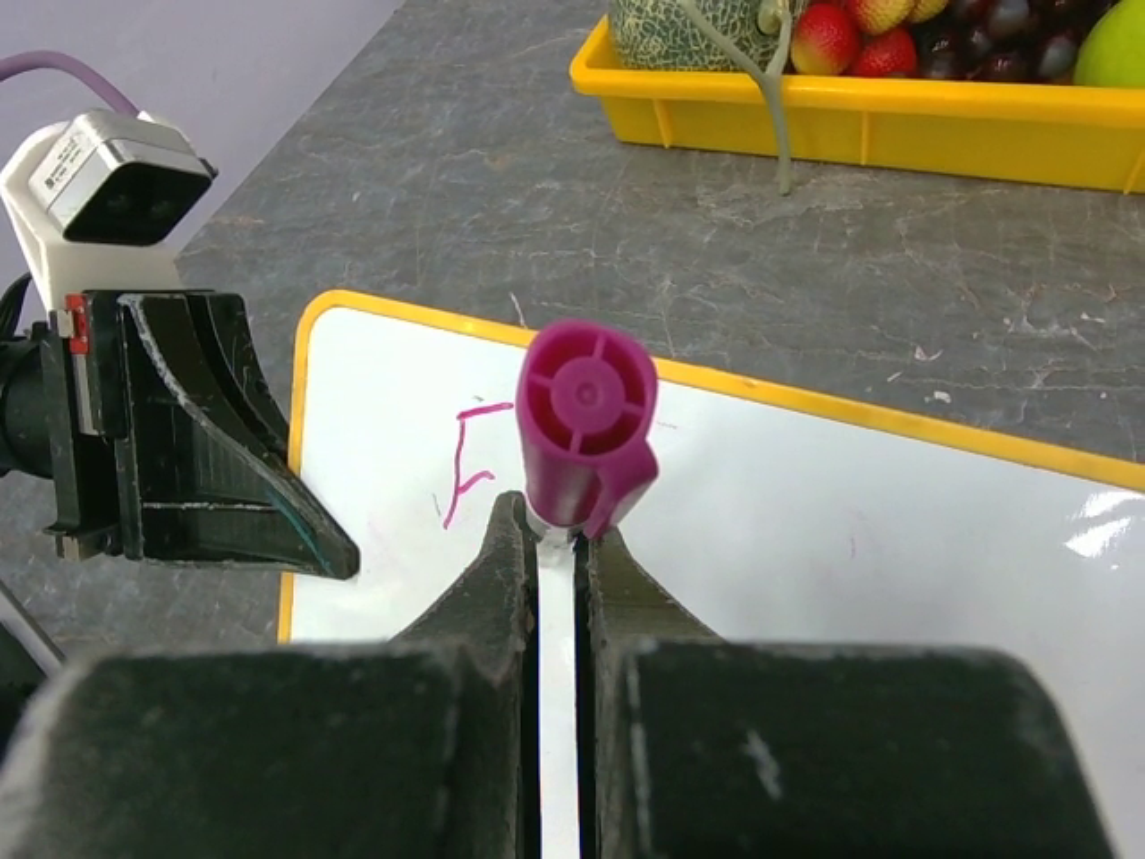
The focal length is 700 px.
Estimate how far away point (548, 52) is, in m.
0.570
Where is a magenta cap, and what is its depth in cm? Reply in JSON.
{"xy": [585, 389], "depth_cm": 6.3}
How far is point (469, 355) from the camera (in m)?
0.224
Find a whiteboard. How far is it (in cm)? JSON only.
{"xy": [888, 535], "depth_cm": 17.7}
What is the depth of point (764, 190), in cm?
42.1
